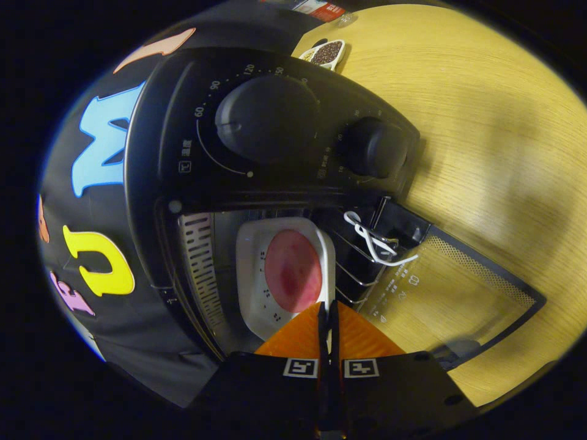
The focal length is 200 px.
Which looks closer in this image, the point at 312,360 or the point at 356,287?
the point at 312,360

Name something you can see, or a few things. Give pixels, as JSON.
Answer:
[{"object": "yellow wood-grain table", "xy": [488, 121]}, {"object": "glass door", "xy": [456, 294]}]

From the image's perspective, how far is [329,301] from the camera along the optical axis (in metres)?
0.126

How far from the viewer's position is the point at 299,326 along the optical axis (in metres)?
0.104

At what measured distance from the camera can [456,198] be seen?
4.52 inches

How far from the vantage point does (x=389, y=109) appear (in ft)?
0.297

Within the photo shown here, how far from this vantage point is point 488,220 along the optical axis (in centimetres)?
9.0

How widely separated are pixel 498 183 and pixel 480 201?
24mm

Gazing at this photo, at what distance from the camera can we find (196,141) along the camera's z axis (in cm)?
6.1

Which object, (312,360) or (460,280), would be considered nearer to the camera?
(312,360)

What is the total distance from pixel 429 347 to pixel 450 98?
28.3 centimetres

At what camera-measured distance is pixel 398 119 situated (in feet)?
0.321

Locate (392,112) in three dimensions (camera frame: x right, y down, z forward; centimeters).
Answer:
(5.7, -7.9, 9.3)

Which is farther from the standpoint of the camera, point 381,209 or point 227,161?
point 381,209

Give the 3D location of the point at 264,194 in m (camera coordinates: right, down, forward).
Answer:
(-0.013, -0.013, 0.087)

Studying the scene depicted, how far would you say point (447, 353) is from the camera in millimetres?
95

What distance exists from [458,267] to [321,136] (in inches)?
5.84
